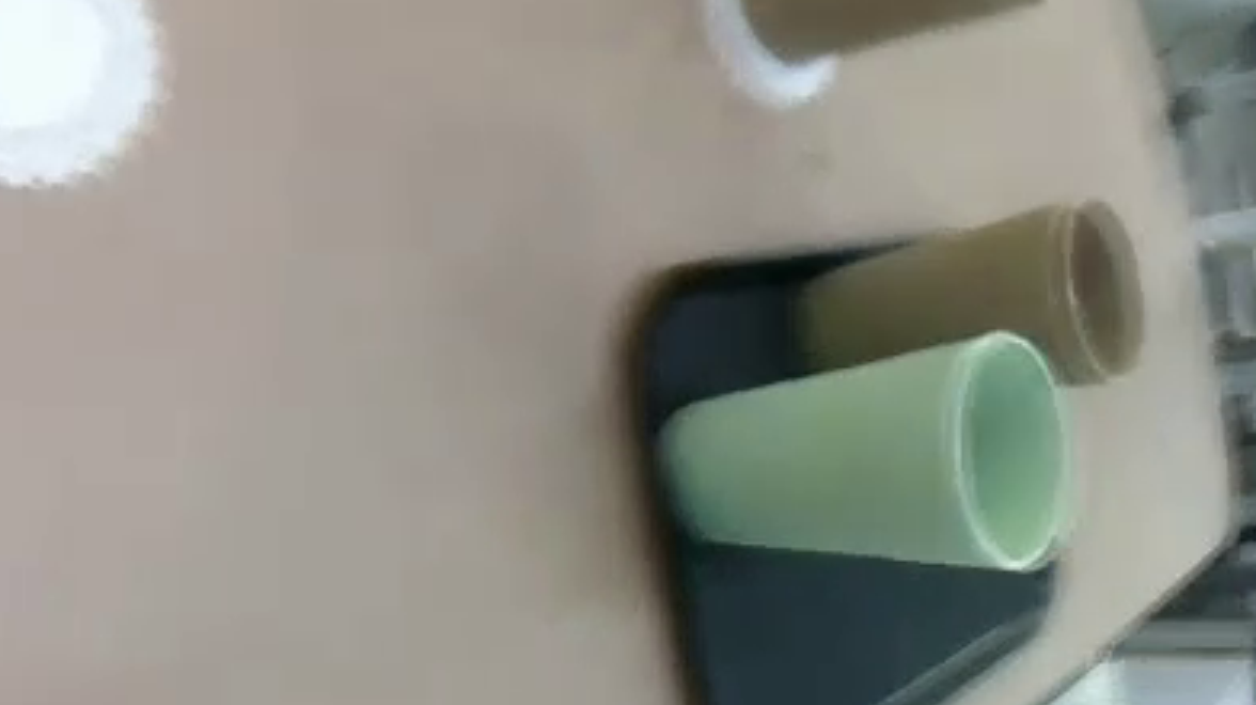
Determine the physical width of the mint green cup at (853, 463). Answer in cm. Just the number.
7.4

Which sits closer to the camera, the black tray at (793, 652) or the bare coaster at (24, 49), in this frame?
bare coaster

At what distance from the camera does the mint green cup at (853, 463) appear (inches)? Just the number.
16.5

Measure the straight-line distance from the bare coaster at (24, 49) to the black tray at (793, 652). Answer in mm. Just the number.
433

